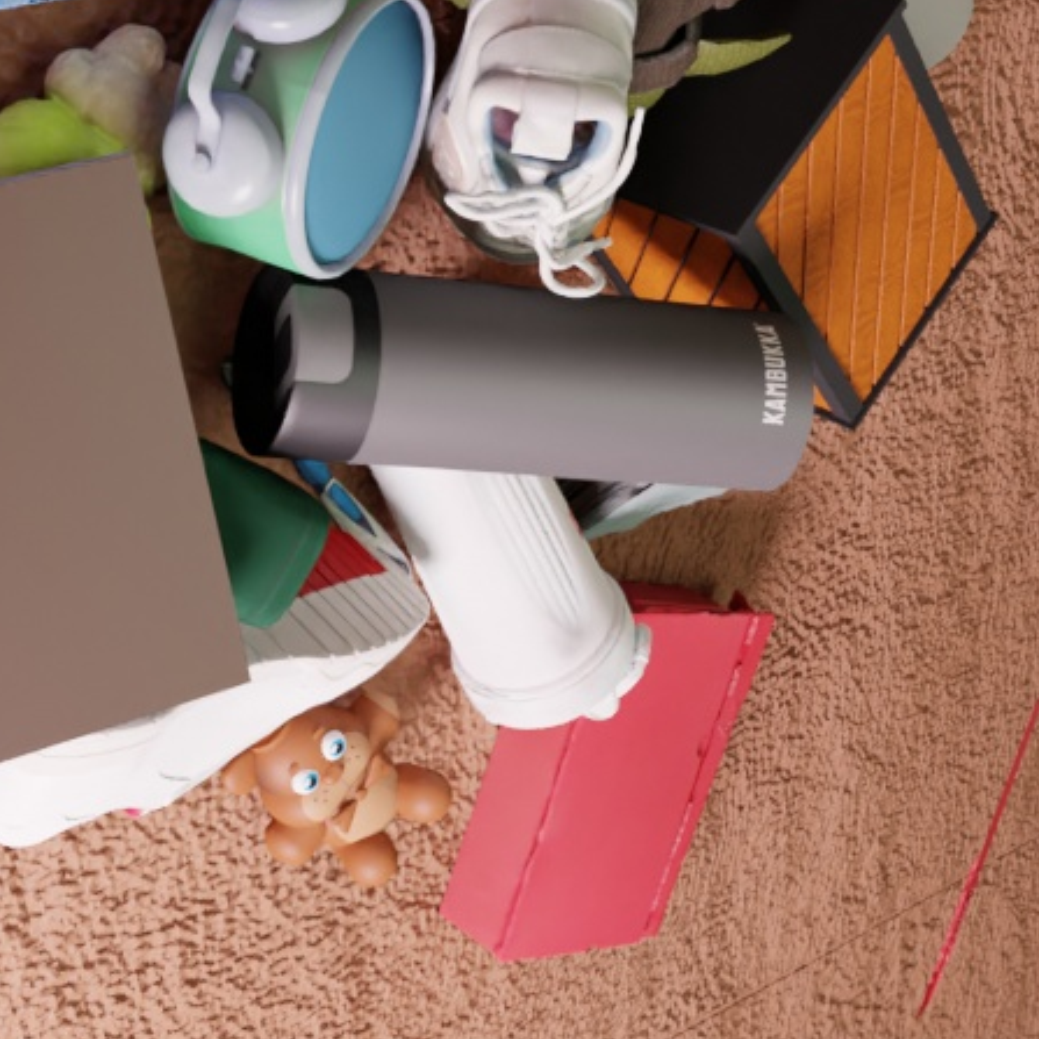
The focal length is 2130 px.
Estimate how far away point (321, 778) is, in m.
0.99
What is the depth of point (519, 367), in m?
0.88
